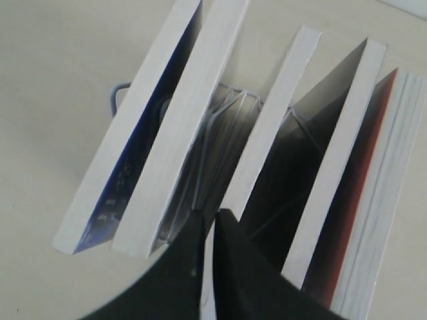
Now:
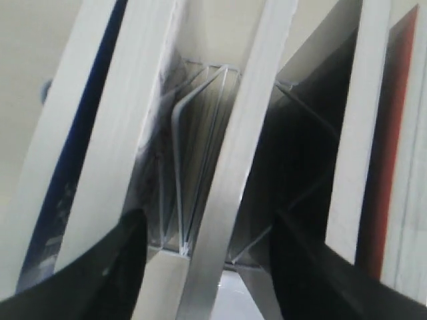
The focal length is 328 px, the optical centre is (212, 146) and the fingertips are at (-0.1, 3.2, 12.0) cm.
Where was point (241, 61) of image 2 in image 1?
[260, 90]
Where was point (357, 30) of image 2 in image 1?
[352, 81]
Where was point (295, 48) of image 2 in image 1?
[309, 87]
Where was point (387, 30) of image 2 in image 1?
[373, 83]
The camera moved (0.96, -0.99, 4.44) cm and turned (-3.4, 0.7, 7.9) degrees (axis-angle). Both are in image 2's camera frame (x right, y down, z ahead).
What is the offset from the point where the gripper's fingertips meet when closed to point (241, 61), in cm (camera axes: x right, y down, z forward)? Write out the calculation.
Match in image 1: (260, 90)
Lens distortion: small
With the camera's turn undone = (260, 90) rotated by (3.4, -0.7, -7.9) degrees = (247, 64)
Parallax in x = 247 - 241 = 6 px, too small to triangulate
Estimated depth ≈ 33.5 cm
Right of the camera = (x - centre x) · depth / focal length = (241 - 212) · 33.5 / 328 = 3.0 cm
Down from the camera = (y - centre y) · depth / focal length = (61 - 146) · 33.5 / 328 = -8.7 cm
From the fingertips = (right, down, depth) - fingertips = (3.0, -8.7, 33.5) - (-0.1, 3.2, 12.0) = (3.1, -11.9, 21.5) cm
Between the fingers? no
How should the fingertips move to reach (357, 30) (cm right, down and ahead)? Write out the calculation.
Match in image 1: (352, 81)
Lens distortion: small
With the camera's turn undone = (352, 81) rotated by (3.4, -0.7, -7.9) degrees = (338, 42)
Parallax in x = 338 - 357 = -19 px
Pixels from centre = 338 - 212 = 126 px
Depth = (focal length · move right - pixels from centre · move ahead) / parallax = (328 · 0.96 - 126 · 4.44) / (-19) = (314.88 - 559.44) / (-19) = -244.56 / (-19) = 12.9 cm
Right of the camera = (x - centre x) · depth / focal length = (357 - 212) · 12.9 / 328 = 5.7 cm
Down from the camera = (y - centre y) · depth / focal length = (30 - 146) · 12.9 / 328 = -4.6 cm
From the fingertips = (right, down, depth) - fingertips = (5.7, -4.6, 12.9) - (-0.1, 3.2, 12.0) = (5.8, -7.8, 0.9) cm
Between the fingers? no
